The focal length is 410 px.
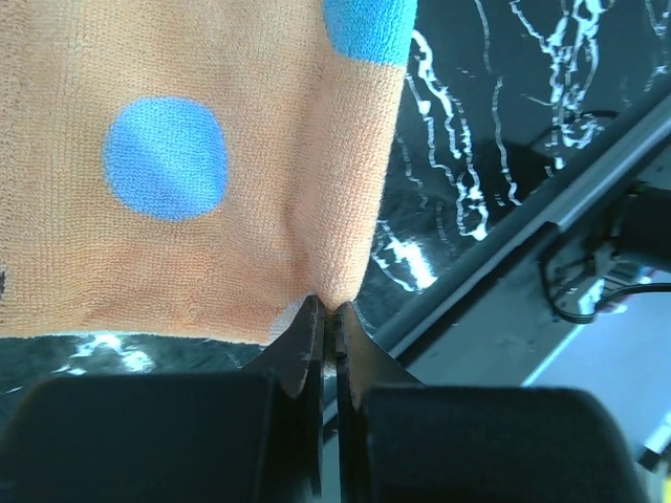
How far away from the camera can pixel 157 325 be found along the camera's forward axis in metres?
0.15

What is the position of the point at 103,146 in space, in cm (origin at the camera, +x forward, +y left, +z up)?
(12.8, 7.4, 3.5)

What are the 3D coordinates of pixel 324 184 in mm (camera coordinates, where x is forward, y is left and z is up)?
(123, 4, 21)

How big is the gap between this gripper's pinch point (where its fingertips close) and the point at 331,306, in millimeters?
17

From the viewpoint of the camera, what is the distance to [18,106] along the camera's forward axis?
0.12m

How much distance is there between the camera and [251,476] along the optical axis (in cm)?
3.3

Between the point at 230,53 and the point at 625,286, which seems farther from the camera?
the point at 625,286

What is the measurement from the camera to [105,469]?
2.9cm

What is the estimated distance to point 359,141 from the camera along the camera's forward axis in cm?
11.8

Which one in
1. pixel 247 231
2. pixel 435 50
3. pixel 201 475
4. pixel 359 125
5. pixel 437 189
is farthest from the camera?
pixel 437 189

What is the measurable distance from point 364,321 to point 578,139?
0.681 ft

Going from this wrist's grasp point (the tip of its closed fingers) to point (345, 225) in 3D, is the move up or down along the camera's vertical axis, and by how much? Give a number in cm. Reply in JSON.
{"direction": "up", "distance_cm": 2.8}

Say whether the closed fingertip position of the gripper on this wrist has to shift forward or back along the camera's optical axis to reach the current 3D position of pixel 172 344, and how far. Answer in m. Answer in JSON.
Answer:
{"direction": "forward", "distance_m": 0.041}

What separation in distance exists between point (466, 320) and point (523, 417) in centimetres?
27.3

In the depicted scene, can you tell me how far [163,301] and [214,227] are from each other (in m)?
0.03

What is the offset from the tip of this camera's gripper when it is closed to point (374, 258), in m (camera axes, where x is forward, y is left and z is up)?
(0.084, -0.023, 0.018)

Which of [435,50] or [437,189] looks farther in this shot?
[437,189]

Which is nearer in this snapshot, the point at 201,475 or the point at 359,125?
the point at 201,475

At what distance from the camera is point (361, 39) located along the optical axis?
0.362 ft

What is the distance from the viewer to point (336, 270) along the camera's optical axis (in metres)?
0.13

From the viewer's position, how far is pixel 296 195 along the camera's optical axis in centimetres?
13.3

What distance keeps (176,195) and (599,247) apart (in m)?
0.32

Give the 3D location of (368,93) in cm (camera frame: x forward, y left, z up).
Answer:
(11.4, -0.9, 4.5)

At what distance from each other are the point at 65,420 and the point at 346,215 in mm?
98

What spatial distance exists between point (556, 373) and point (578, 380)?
0.175 ft

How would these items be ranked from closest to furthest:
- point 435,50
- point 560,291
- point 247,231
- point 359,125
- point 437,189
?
1. point 359,125
2. point 247,231
3. point 435,50
4. point 437,189
5. point 560,291

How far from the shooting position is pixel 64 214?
0.425ft
